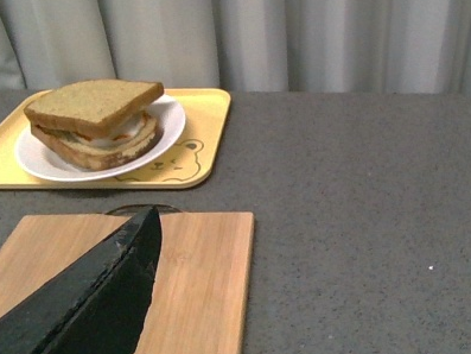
Prompt: Which way in the onboard image, up or down, gets the tool pointing at the board located at (193, 295)? Tell me briefly.
Response: Shift down.

Prompt: Quick one: lateral offset from the jaws to the board located at (193, 295) (millimeters)? Tell me briefly.
Response: It comes to 103mm to the left.

Prompt: What's the depth to the board located at (193, 295) (millimeters)? Tell me briefly.
Response: Looks like 393mm.

